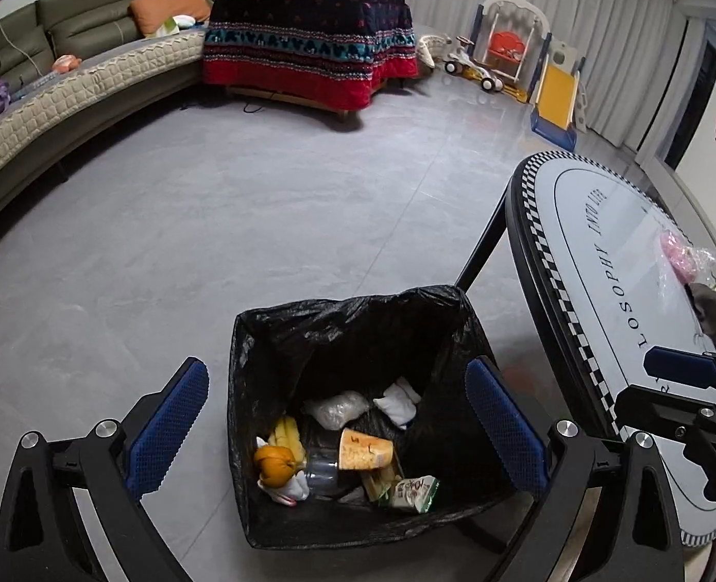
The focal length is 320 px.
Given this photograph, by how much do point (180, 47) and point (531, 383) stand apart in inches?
71.01

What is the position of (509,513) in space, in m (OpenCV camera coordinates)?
(0.315, 0.453, 0.474)

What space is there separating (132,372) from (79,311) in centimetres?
26.3

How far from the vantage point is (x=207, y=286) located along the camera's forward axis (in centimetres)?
69.0

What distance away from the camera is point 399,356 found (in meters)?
0.542

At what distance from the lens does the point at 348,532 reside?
29.1 cm

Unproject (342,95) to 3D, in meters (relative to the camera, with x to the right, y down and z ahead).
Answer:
(-0.055, -0.807, 1.139)

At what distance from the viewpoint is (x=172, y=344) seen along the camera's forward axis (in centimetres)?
58.7

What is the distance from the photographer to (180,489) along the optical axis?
42.4cm

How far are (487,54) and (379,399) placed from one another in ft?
10.968

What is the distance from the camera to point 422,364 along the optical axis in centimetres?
54.6

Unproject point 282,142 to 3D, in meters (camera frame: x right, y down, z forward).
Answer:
(-0.290, -0.580, 1.122)

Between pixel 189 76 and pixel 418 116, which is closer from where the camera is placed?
pixel 189 76

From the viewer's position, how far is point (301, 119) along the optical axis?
127.2 cm

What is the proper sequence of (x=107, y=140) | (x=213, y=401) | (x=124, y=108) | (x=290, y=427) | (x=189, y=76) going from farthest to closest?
(x=189, y=76)
(x=107, y=140)
(x=124, y=108)
(x=213, y=401)
(x=290, y=427)

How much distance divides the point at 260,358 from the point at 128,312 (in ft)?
1.447

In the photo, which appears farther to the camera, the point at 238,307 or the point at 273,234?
the point at 273,234

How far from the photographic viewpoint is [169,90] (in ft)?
3.615

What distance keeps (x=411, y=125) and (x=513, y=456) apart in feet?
5.220

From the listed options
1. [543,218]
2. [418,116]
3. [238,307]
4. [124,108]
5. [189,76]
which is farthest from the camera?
[418,116]

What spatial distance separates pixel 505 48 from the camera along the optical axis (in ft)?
7.227

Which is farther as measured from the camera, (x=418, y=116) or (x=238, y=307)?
(x=418, y=116)

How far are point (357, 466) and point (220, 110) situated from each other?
156.0 centimetres
